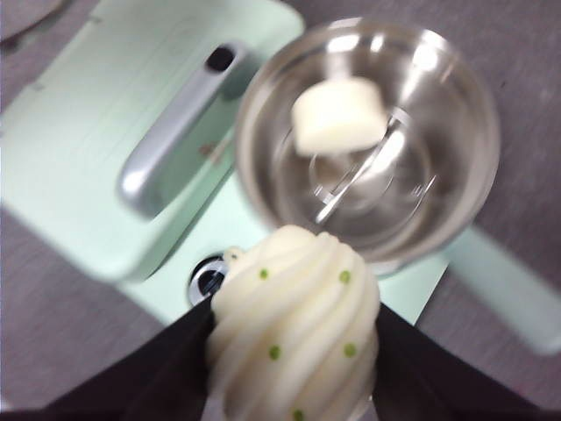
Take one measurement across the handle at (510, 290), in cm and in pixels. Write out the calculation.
Actual span ~ 3.1 cm
Edge pixels: (493, 309), (531, 270)
Span in the image = sqrt((531 - 493)**2 + (309 - 270)**2) = 54 px
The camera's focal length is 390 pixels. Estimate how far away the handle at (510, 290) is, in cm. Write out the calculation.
Distance = focal length * actual span / span in the image = 390 * 3.1 / 54 = 22.4 cm
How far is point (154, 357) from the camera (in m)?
0.083
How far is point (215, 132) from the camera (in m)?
0.298
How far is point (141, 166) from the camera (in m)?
0.255
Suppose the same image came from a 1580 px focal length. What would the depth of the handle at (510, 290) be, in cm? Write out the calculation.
Distance = focal length * actual span / span in the image = 1580 * 3.1 / 54 = 90.7 cm
